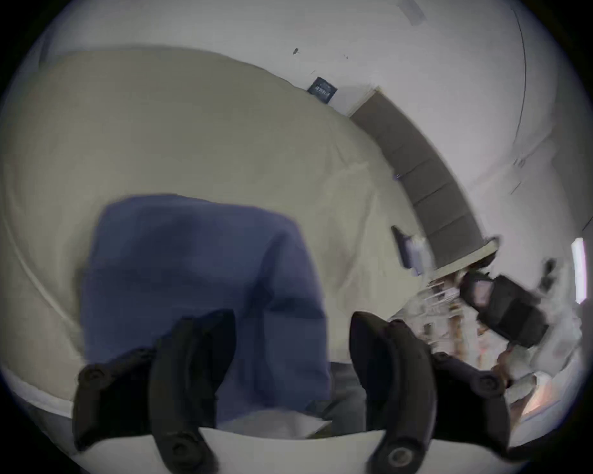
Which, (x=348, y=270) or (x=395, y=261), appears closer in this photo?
(x=348, y=270)

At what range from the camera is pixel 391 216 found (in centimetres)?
56.8

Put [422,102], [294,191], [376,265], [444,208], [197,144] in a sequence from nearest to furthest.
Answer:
[197,144]
[294,191]
[376,265]
[444,208]
[422,102]

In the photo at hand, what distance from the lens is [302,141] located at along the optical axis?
41.4 centimetres

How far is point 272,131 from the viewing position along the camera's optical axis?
35.3 centimetres

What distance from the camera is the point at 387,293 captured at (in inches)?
14.68

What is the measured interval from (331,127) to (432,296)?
2.578 m

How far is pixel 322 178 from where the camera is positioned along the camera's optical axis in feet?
1.262

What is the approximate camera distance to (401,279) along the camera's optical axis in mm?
450

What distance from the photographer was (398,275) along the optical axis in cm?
44.2

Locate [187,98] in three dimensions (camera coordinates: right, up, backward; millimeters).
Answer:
(-210, 269, -243)

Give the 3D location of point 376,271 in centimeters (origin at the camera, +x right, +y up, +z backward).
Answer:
(17.7, -7.6, -37.4)

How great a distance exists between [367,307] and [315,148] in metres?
0.394

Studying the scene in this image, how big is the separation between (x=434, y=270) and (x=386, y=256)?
46.8 cm

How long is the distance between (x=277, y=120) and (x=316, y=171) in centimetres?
17.2

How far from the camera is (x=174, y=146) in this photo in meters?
0.191

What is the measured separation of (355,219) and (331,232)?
0.110 m

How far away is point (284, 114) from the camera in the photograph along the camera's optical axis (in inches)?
17.27

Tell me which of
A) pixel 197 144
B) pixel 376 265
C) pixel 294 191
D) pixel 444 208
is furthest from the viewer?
pixel 444 208

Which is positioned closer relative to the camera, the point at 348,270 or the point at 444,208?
the point at 348,270

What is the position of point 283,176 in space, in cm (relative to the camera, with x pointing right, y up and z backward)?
(-2.3, 10.4, -30.2)

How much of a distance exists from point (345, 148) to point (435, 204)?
50.9cm

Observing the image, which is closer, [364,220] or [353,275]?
[353,275]
